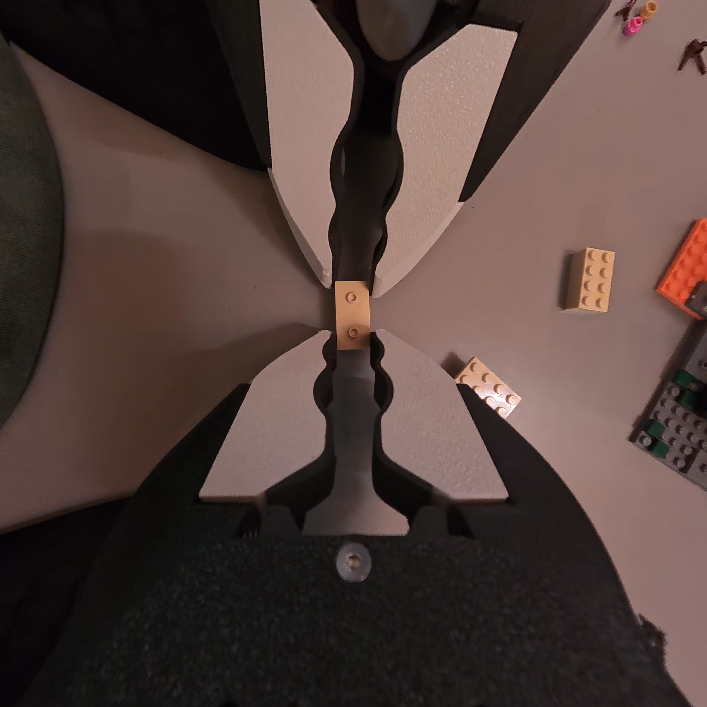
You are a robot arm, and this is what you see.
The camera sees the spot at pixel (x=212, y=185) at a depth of 148 mm.
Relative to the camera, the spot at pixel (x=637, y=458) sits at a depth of 169 mm.
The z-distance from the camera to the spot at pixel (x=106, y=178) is 144 mm.
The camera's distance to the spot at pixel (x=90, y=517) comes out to 136 mm.
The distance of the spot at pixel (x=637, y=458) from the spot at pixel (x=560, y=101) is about 204 mm.
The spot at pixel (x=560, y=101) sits 163 mm from the camera.
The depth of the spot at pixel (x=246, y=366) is 151 mm.
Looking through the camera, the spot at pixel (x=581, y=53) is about 164 mm away.
